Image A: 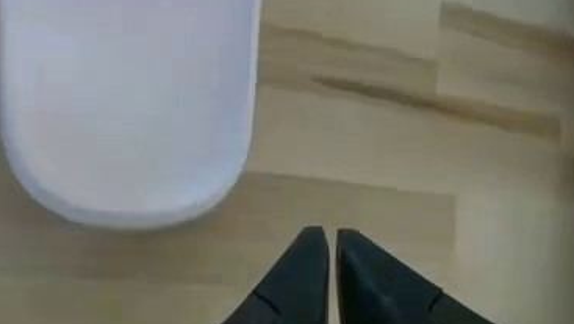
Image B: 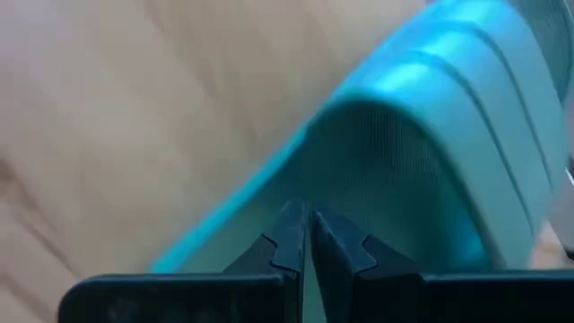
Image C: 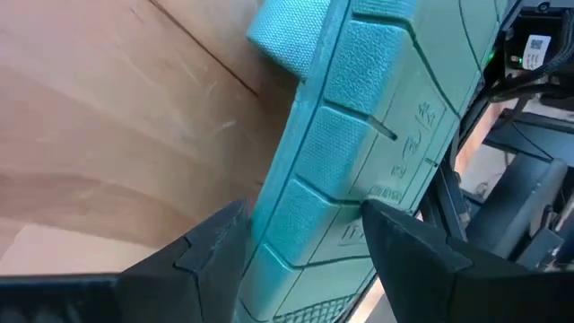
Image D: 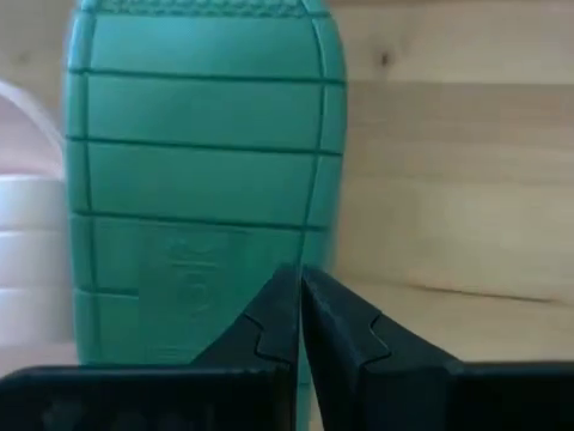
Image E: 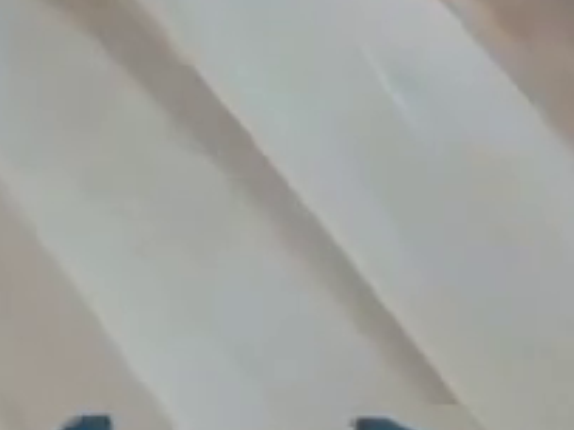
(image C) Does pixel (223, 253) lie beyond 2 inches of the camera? Yes
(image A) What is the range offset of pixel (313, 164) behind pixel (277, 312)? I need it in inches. Around 5.3 inches, I think.
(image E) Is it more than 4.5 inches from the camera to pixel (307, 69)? Yes
